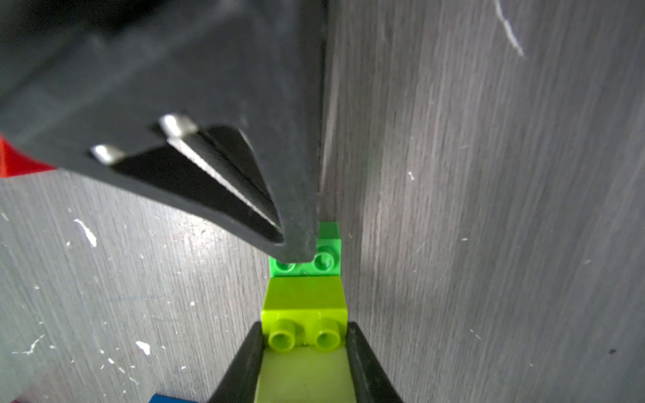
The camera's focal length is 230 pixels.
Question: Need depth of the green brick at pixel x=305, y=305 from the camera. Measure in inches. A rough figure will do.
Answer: approximately 3 inches

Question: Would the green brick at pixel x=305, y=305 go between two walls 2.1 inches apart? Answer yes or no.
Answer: yes

